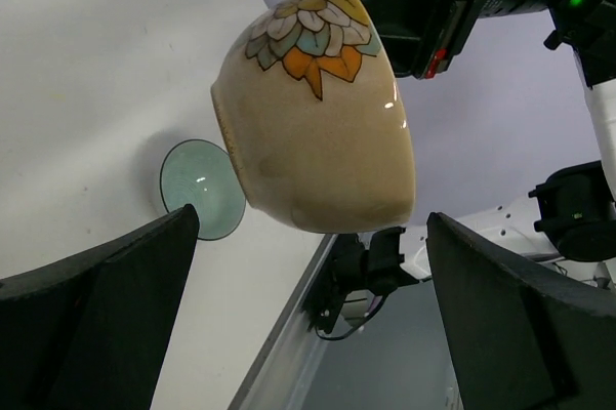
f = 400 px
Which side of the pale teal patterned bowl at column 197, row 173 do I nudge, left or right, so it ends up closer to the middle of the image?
Left
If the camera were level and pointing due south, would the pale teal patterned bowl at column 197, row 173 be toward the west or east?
East
